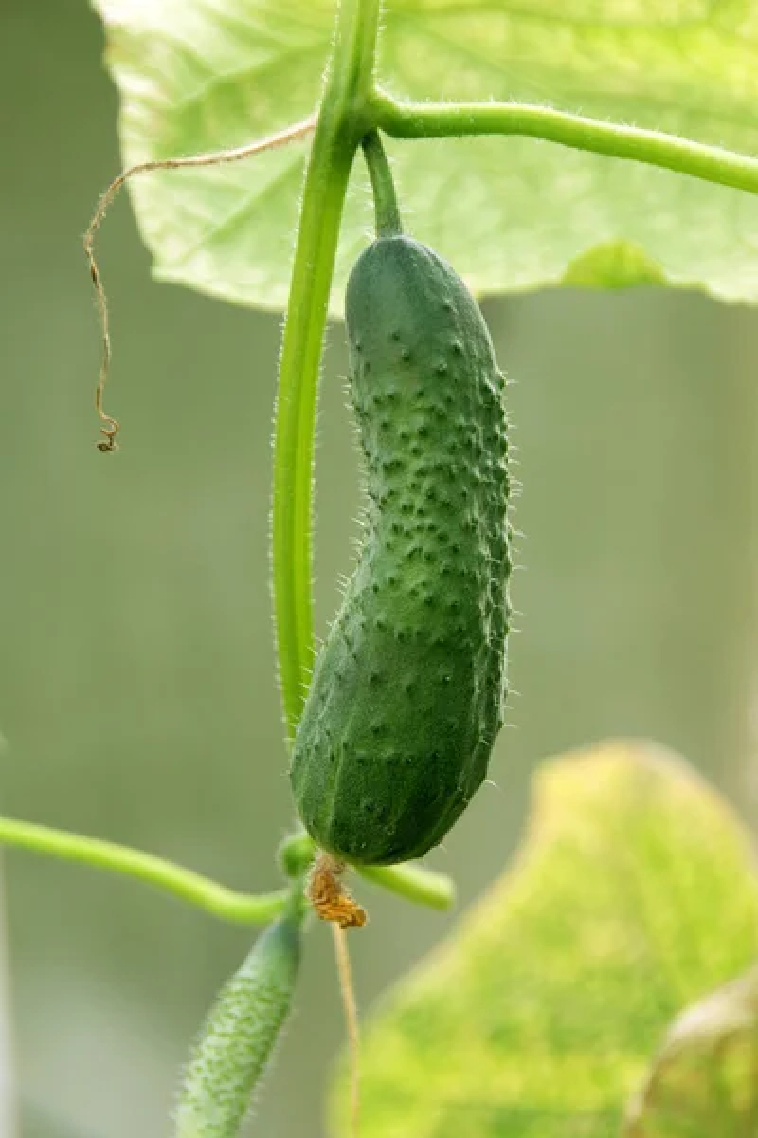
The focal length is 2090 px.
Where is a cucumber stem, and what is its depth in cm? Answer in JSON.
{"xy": [381, 186], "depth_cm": 35.5}
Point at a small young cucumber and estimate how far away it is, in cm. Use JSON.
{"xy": [415, 571], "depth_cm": 33.1}
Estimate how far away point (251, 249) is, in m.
0.526
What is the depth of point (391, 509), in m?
0.340
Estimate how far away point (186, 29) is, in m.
0.487
